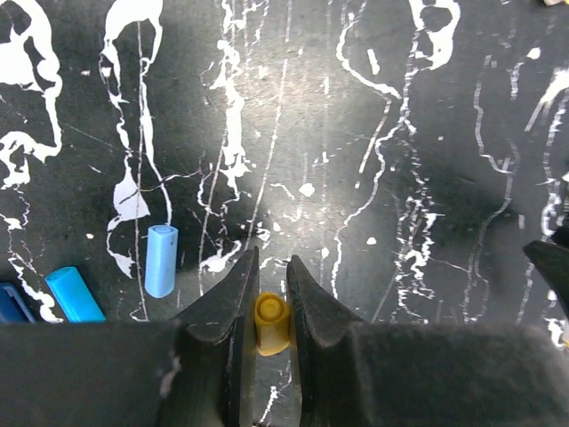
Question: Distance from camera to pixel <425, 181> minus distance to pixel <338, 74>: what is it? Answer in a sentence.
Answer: With pixel <338, 74> set to zero depth, pixel <425, 181> sits at 30 millimeters.

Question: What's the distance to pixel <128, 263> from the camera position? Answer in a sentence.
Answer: The distance from the camera to pixel <128, 263> comes out to 157 millimeters.

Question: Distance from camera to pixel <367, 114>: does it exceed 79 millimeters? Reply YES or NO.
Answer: YES

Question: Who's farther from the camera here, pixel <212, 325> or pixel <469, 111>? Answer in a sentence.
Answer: Seen from the camera, of pixel <212, 325> and pixel <469, 111> the further one is pixel <469, 111>.

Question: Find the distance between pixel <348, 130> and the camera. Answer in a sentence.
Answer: As far as I can tell, pixel <348, 130> is 163 millimeters from the camera.

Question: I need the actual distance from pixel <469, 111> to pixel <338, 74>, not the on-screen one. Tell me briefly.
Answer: The Euclidean distance from pixel <469, 111> to pixel <338, 74> measures 76 millimeters.

